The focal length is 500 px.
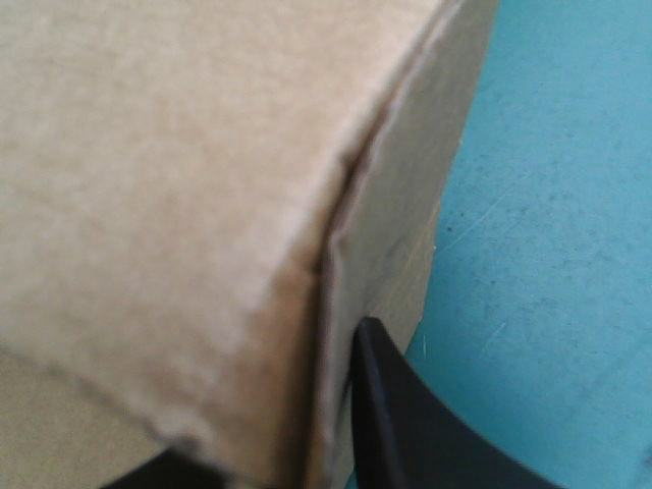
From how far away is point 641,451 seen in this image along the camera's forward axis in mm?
198

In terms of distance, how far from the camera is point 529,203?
232 millimetres

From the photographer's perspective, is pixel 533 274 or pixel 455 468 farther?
pixel 533 274

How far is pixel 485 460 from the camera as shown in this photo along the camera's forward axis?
0.066m

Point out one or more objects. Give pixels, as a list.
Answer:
- wall (391, 224)

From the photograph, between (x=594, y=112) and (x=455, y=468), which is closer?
(x=455, y=468)

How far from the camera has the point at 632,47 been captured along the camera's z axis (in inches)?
9.32

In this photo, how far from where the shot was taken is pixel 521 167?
9.33 inches

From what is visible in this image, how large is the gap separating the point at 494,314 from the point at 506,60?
12.5cm

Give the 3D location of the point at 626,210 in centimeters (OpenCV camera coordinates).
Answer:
(13.1, -0.5, 22.1)

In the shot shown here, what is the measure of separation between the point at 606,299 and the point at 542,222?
41 mm

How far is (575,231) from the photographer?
0.736ft

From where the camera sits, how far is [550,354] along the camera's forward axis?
0.705 feet

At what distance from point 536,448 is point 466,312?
6.0cm

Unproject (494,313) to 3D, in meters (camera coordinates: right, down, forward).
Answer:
(0.075, 0.041, 0.224)

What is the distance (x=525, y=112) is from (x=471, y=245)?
0.070m

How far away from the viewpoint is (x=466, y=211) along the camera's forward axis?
0.783 ft
